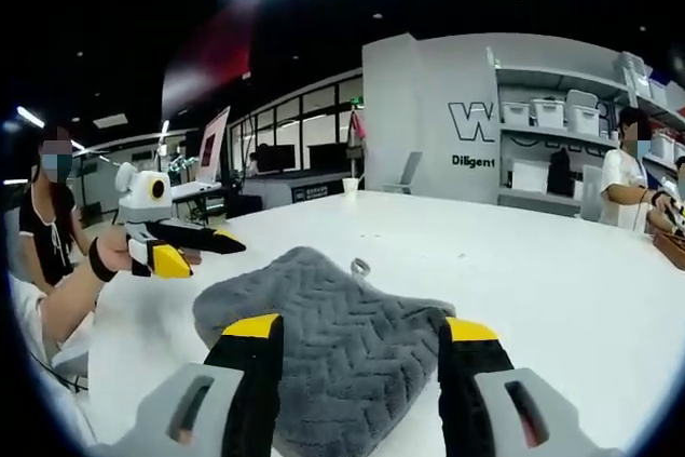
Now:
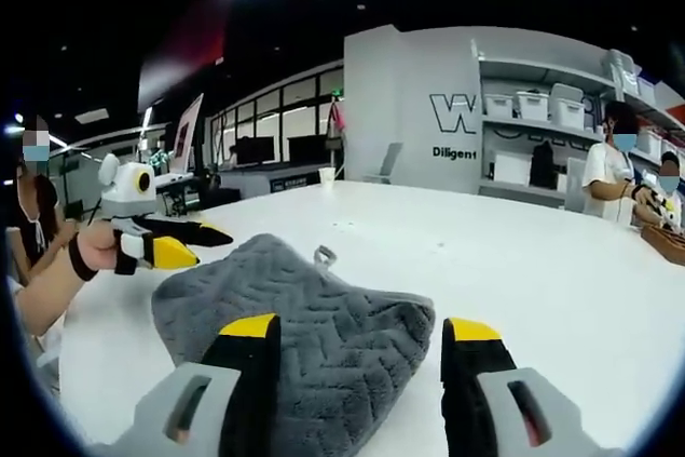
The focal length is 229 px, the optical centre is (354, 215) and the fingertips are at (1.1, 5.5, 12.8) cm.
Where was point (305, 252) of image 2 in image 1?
[342, 263]
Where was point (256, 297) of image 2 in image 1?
[304, 304]
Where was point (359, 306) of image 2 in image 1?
[394, 310]
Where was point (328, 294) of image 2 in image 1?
[366, 301]
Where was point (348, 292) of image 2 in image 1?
[384, 299]
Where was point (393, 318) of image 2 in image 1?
[422, 320]
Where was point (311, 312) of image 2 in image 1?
[352, 316]
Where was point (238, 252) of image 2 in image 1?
[280, 262]
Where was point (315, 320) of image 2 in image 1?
[356, 322]
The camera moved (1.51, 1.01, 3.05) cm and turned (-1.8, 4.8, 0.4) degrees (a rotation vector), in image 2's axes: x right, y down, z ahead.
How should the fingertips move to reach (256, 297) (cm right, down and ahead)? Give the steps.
Same point in image 1: (304, 304)
Lens distortion: too large to triangulate
Depth ≈ 15.4 cm
Right of the camera ≈ -7.5 cm
Down from the camera ≈ 6.2 cm
Offset = (right, down, depth) - fingertips = (-7.5, 6.2, 15.4) - (1.1, 5.5, 12.8) = (-8.6, 0.7, 2.6) cm
Is that point where the fingertips would close? no
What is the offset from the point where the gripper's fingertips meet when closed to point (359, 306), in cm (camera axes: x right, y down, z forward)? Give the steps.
Same point in image 1: (394, 310)
Lens distortion: too large to triangulate
Depth ≈ 15.6 cm
Right of the camera ≈ 0.4 cm
Down from the camera ≈ 6.5 cm
Offset = (right, down, depth) - fingertips = (0.4, 6.5, 15.6) - (1.1, 5.5, 12.8) = (-0.7, 1.0, 2.8) cm
Is that point where the fingertips would close? no
